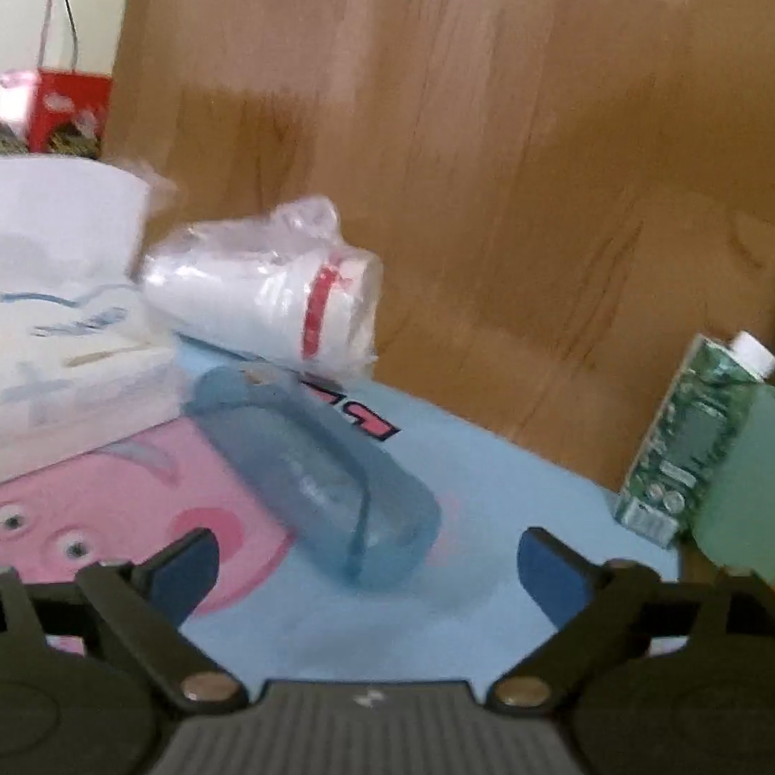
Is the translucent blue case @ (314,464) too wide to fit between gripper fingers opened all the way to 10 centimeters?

No.

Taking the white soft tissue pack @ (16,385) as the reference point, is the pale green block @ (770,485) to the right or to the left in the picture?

Right.

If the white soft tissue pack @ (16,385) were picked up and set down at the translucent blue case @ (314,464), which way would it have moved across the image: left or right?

Right.

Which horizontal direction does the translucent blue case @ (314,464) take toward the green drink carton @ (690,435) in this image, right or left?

Right.

